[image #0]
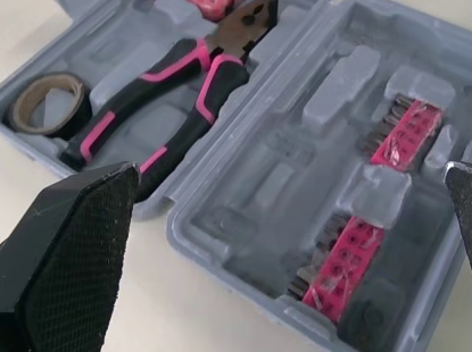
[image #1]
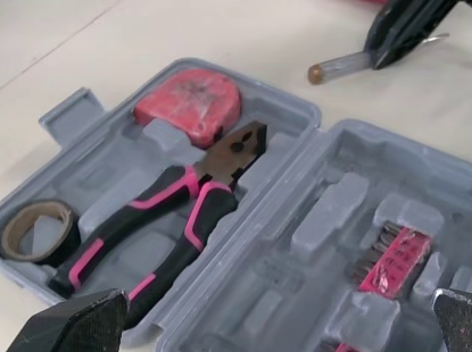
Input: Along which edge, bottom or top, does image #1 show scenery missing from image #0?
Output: Top
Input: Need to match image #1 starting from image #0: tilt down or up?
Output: Up
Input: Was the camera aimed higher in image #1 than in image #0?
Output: Yes
